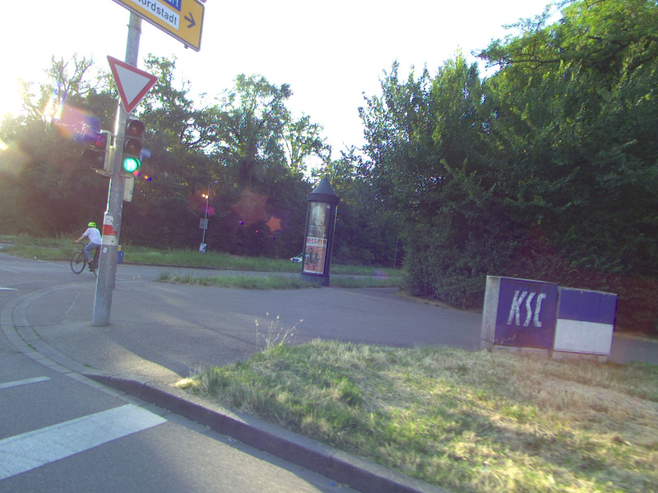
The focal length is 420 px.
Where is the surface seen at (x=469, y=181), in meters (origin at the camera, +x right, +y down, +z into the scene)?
(4.45, -1.99, 13.56)

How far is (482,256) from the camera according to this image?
1512 cm

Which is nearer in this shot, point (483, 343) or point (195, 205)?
point (483, 343)

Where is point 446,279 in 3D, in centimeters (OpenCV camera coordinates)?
(430, 116, 1547)

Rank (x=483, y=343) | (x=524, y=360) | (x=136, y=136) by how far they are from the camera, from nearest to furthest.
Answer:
(x=136, y=136)
(x=524, y=360)
(x=483, y=343)

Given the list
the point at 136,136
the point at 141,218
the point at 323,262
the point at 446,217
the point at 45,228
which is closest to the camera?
the point at 136,136

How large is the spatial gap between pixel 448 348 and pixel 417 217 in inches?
407

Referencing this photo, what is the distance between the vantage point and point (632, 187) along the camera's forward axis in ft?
40.0

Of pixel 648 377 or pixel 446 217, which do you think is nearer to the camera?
pixel 648 377

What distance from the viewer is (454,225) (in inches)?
667

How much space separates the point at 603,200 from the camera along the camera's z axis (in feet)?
42.3

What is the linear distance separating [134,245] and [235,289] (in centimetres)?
2873

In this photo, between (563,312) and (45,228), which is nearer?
(563,312)

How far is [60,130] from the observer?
31.1m

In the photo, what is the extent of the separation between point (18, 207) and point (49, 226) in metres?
3.89

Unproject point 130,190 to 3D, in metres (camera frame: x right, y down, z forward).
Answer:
(-5.25, -1.42, 10.77)

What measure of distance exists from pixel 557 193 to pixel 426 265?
5585mm

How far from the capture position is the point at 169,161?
130 ft

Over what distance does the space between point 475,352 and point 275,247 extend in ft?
167

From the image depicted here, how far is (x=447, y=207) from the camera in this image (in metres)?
15.4

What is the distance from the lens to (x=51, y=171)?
3183 centimetres

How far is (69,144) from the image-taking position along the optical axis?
30737 millimetres

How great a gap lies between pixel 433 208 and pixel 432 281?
9.48 feet
